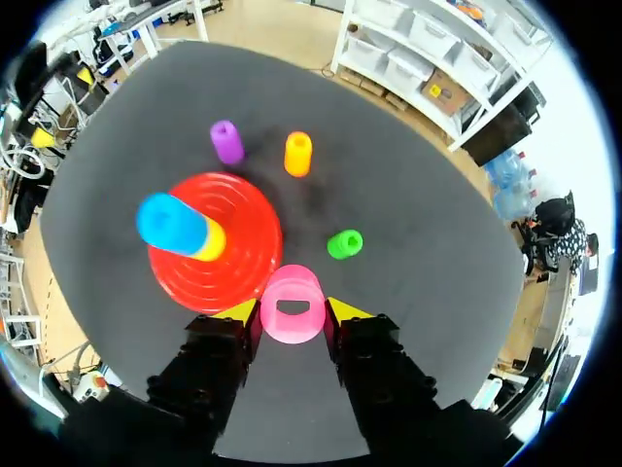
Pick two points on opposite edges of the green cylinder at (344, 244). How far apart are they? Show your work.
True span ≈ 2.6 cm
Opposite edges: (339, 233), (351, 256)
Span in pixels = √((351 - 339)² + (256 - 233)²) = 26 px
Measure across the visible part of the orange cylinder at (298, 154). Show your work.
True span ≈ 3.0 cm
Opposite edges: (284, 153), (311, 155)
Span in pixels = √((311 - 284)² + (155 - 153)²) = 27 px
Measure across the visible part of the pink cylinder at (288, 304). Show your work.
True span ≈ 3.5 cm
Opposite edges: (260, 304), (324, 304)
Span in pixels = 324 - 260 = 64 px
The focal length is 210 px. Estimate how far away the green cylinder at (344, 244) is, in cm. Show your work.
Depth = focal length × true span / span in pixels = 210 × 2.6 / 26 = 21.0 cm
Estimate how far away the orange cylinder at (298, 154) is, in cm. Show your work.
Depth = focal length × true span / span in pixels = 210 × 3.0 / 27 = 23.3 cm
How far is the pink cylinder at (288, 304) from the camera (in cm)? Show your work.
Depth = focal length × true span / span in pixels = 210 × 3.5 / 64 = 11.5 cm
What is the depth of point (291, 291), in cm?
10.8
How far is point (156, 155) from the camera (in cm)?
25.6
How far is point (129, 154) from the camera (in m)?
0.253
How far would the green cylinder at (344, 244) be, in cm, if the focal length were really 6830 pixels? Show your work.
Depth = focal length × true span / span in pixels = 6830 × 2.6 / 26 = 683.0 cm
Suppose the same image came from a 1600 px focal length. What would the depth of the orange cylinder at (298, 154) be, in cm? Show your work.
Depth = focal length × true span / span in pixels = 1600 × 3.0 / 27 = 177.8 cm
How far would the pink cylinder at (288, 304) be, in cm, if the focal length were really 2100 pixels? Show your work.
Depth = focal length × true span / span in pixels = 2100 × 3.5 / 64 = 114.8 cm
